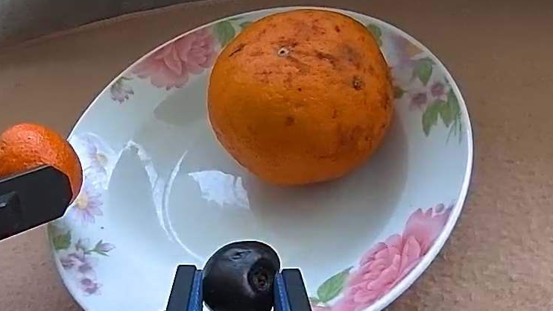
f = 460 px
**What's the grasp width for the orange @ 302,96? A rough figure will do. Don't use digits.**
Seventy-one millimetres.

**I want the one farther from the camera, the dark cherry or the orange @ 302,96.**
The orange.

